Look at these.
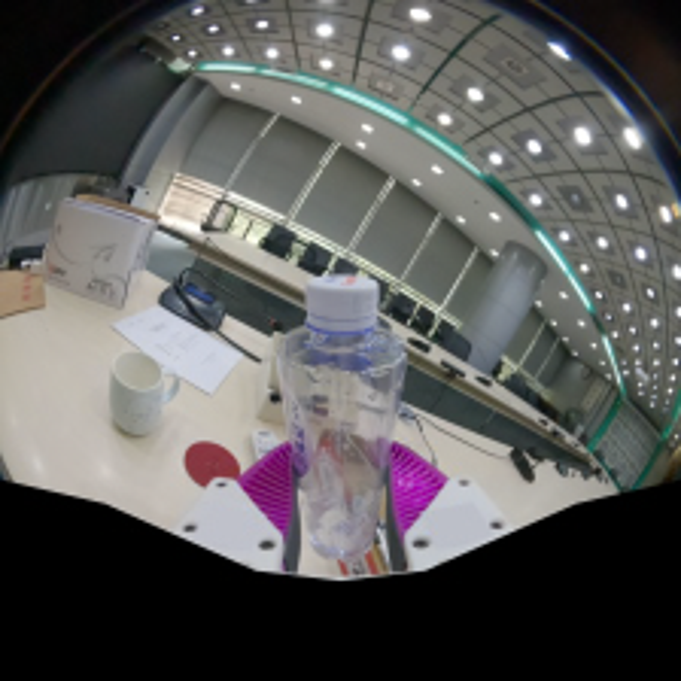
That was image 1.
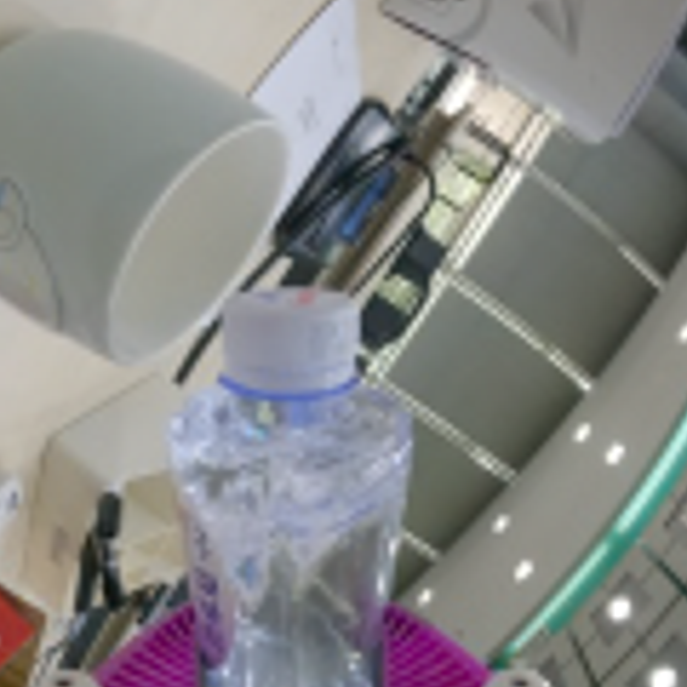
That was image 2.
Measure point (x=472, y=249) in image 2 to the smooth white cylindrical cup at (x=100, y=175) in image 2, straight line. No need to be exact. around 5.1 metres
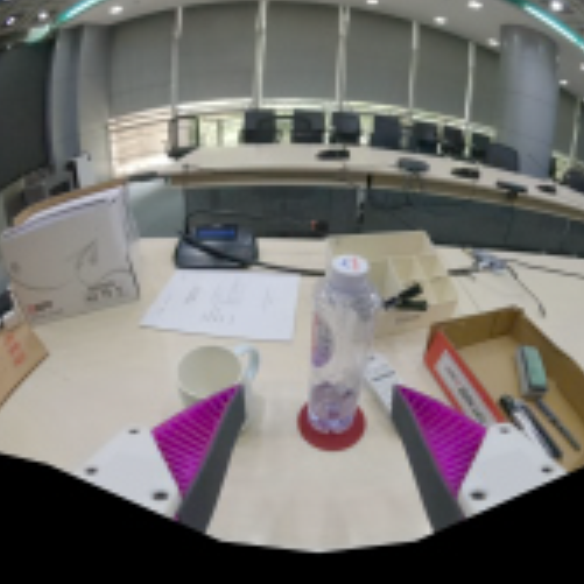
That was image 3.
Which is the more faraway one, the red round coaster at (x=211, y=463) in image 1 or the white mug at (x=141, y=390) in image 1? the red round coaster
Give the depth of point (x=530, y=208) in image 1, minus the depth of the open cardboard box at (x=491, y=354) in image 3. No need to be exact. 2.1 metres
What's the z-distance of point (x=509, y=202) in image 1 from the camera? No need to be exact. around 2.9 metres
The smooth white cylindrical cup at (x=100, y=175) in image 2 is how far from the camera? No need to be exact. around 0.1 metres
